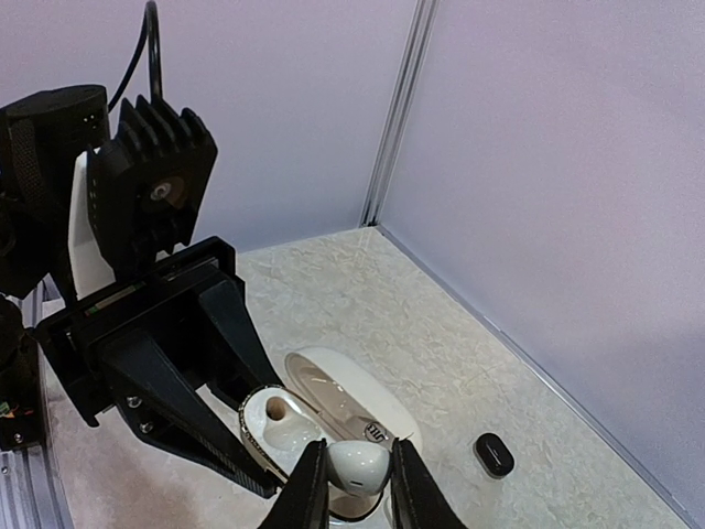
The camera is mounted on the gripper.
How much higher or lower than the tool line is the charging case seen at (x=334, y=402), as seen by the wrist camera, in m?
=> Up by 0.003 m.
How far off is the charging case seen at (x=334, y=402) from whoever took this picture, in m?
=> 0.109 m.
Tell the distance of the fingers tips to the white earbud seen at (x=358, y=463). [m]
=> 0.013 m.
